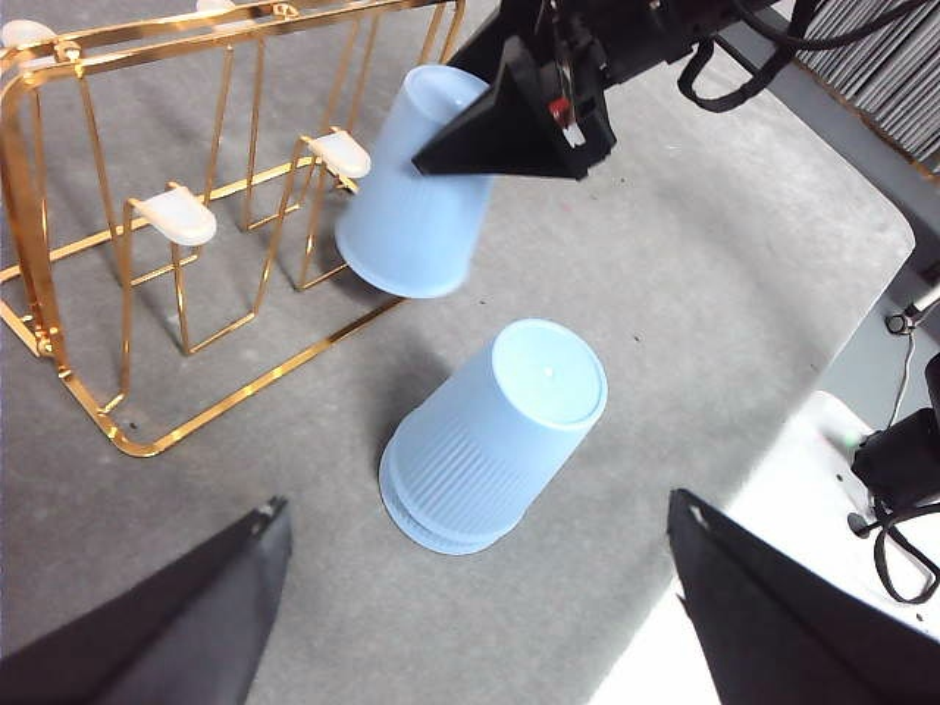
How far is it from the fingertips to the blue cup at (475, 454)?

roughly 0.178 m

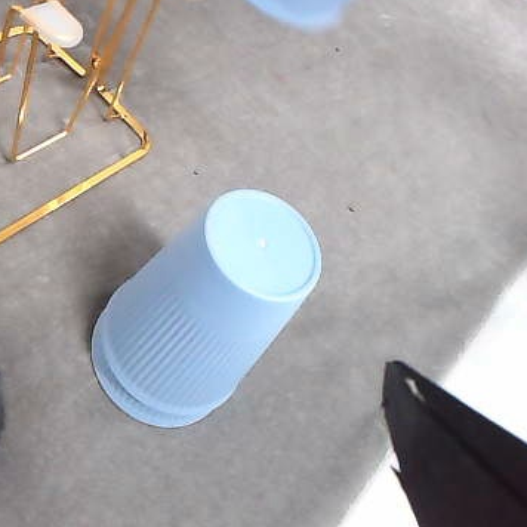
How far is it from the fingertips to the blue cup at (188, 326)?

roughly 0.178 m

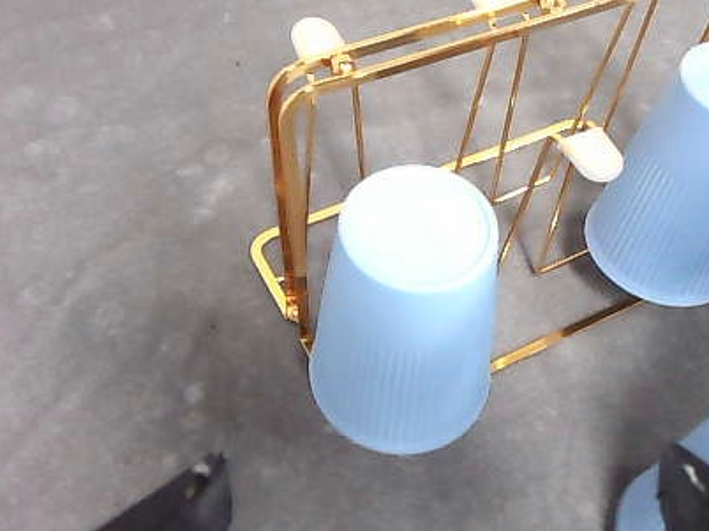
How far is it from the fingertips to the blue cup at (674, 223)?

roughly 0.276 m

